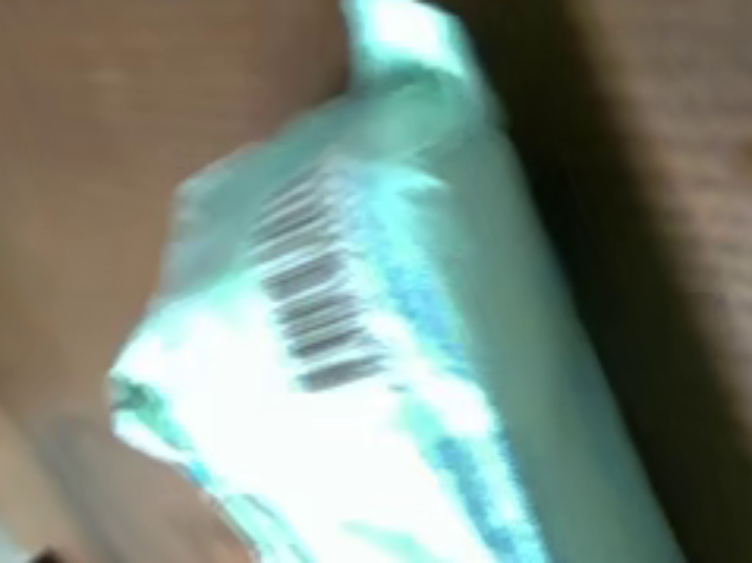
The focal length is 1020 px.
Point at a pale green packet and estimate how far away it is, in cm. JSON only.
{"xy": [360, 379], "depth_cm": 11.0}
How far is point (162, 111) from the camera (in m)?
0.185
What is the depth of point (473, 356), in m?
0.106
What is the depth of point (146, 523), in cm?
39.5
